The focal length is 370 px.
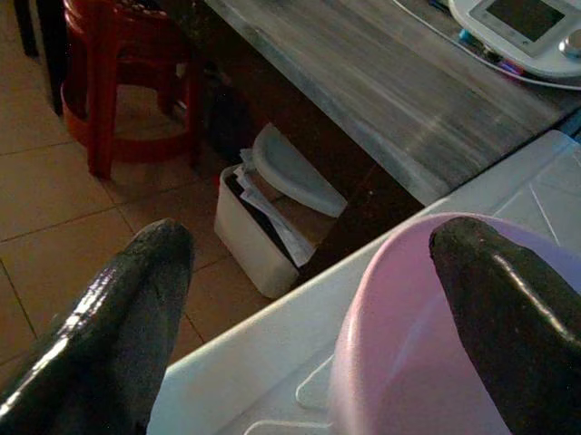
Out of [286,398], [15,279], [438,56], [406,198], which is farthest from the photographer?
[15,279]

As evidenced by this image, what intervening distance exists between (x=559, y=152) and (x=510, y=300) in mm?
460

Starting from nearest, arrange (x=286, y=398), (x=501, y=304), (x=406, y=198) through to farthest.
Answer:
(x=501, y=304), (x=286, y=398), (x=406, y=198)

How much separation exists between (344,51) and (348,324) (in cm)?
37.6

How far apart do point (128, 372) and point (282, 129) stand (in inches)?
13.92

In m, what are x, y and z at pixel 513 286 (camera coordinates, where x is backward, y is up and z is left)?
(-0.070, -0.014, -0.043)

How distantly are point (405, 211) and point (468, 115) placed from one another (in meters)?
0.190

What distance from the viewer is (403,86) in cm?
41.1

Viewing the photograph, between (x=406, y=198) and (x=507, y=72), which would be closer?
(x=406, y=198)

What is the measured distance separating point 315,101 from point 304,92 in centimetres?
1.7

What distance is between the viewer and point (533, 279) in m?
0.069

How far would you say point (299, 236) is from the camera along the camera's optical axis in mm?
839

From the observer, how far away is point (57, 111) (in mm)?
1210

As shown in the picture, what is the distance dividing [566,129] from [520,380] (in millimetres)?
560

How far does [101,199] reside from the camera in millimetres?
1055

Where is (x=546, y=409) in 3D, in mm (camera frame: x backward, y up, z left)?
(-63, -34, -44)

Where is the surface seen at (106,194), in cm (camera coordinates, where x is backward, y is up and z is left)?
(-107.1, 5.0, 53.9)

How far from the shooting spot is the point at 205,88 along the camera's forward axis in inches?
39.24

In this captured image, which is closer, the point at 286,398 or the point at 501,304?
the point at 501,304

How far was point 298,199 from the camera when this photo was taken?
2.868 feet

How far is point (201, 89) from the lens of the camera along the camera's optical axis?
0.947 meters

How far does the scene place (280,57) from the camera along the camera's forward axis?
1.240ft

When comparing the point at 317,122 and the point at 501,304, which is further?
the point at 317,122
